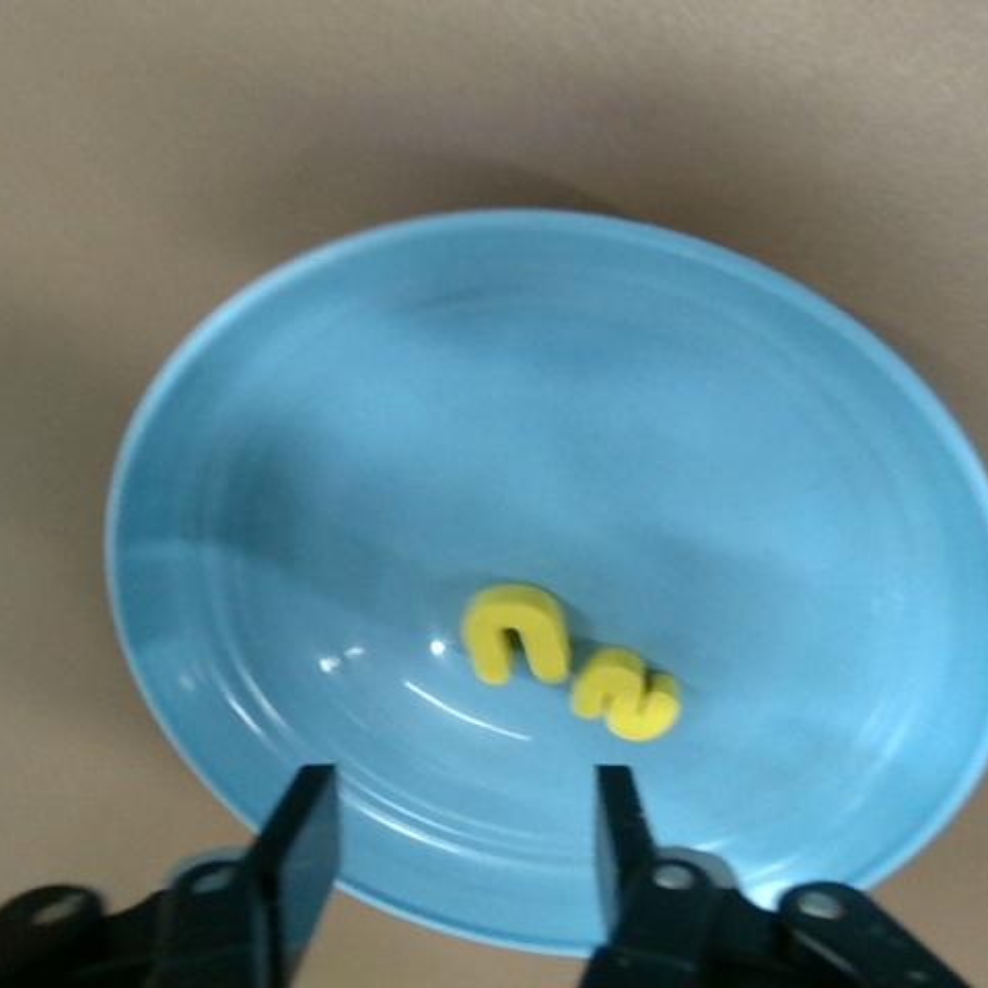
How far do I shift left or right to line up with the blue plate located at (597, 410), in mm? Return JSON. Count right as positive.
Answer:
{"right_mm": 28}
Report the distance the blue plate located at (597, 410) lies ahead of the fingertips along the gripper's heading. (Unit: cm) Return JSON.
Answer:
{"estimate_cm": 0.9}
